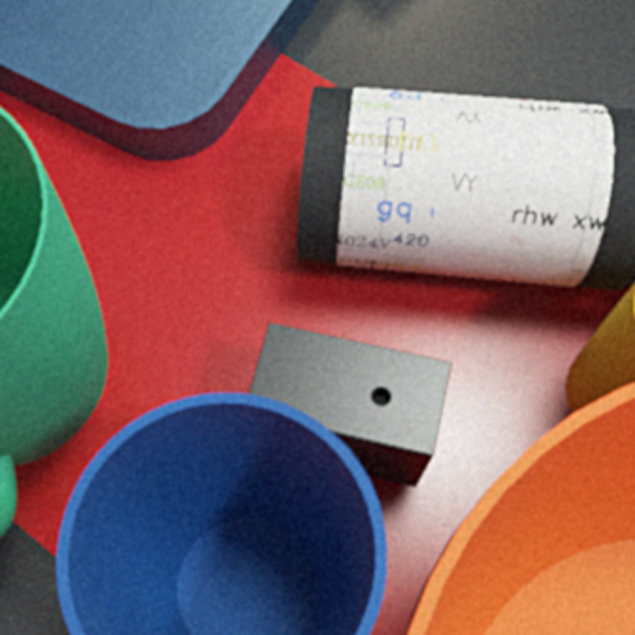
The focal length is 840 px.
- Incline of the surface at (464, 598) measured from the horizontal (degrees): 66
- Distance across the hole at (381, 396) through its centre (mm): 7
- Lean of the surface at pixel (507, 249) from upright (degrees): 19
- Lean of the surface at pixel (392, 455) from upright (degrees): 1
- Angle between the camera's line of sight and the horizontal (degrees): 66
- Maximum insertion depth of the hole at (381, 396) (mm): 10
